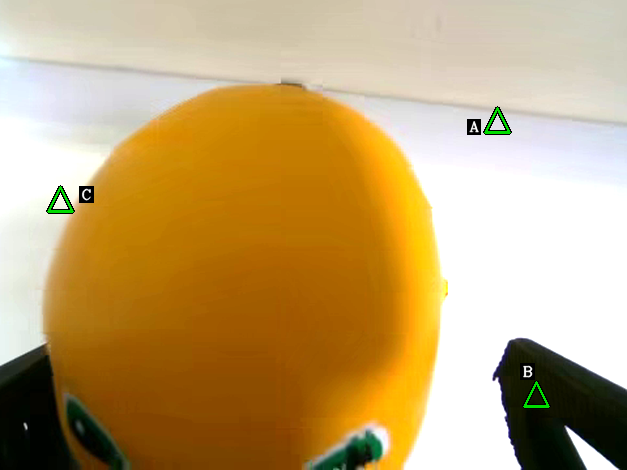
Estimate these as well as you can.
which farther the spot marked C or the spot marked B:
the spot marked C
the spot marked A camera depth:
24 centimeters
